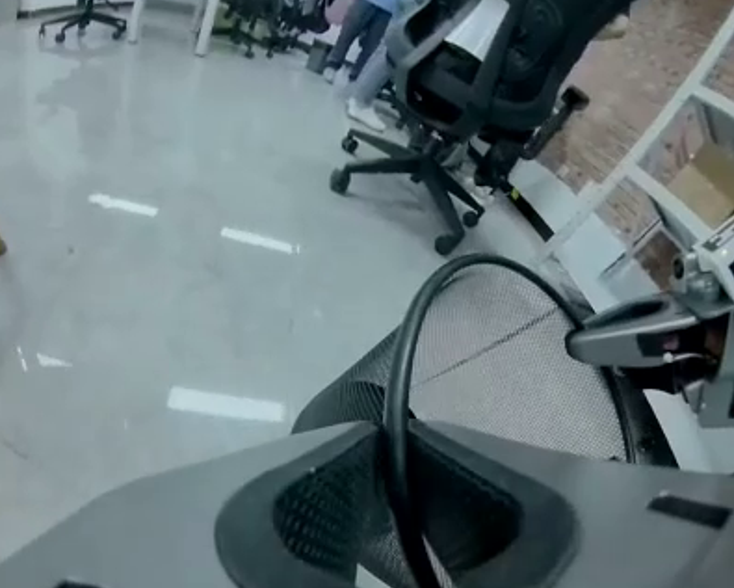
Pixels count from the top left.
The camera is separated from the surface at (313,386) by 40 centimetres.
The picture puts the surface at (391,222) at a depth of 82 centimetres.
Along the viewing axis, the surface at (296,95) lies beyond the surface at (459,136) by 71 centimetres.
Between the surface at (270,80) and the surface at (558,147), the nearer to the camera turns out to be the surface at (270,80).
